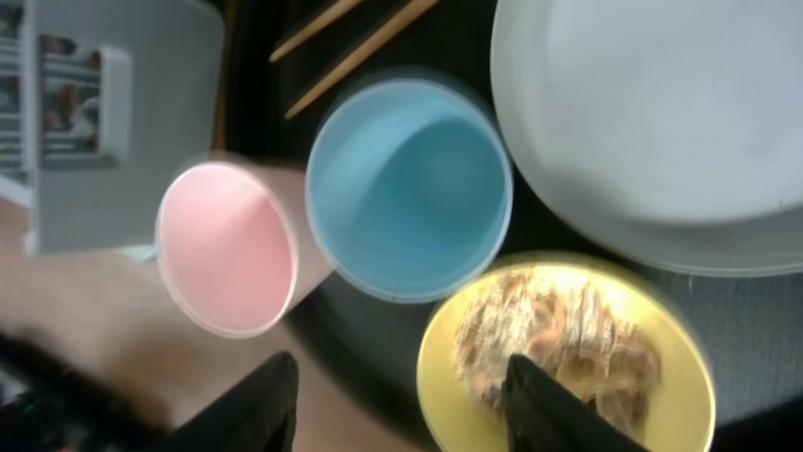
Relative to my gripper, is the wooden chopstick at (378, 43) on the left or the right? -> left
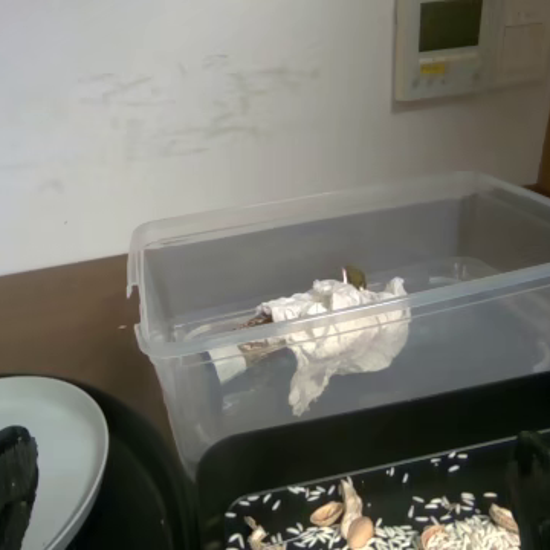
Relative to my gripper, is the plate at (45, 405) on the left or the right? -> left
